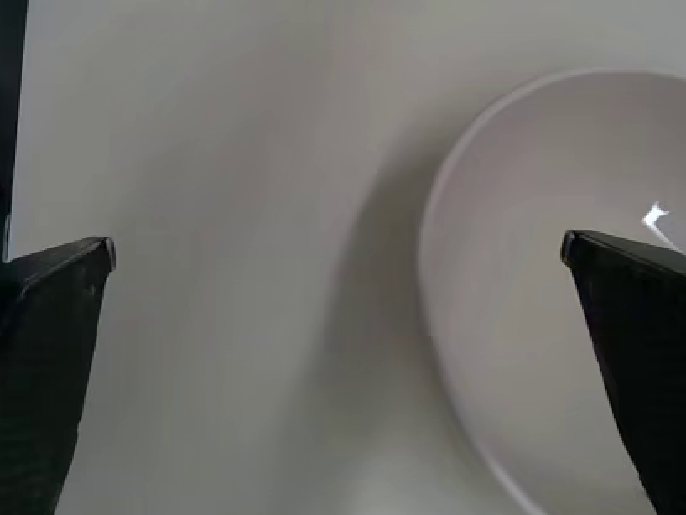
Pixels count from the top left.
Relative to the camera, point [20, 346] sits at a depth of 7 cm.
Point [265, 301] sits 21 cm from the camera.
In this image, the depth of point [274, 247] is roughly 21 cm.
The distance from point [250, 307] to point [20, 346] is 14 cm.
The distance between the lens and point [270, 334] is 20 cm.
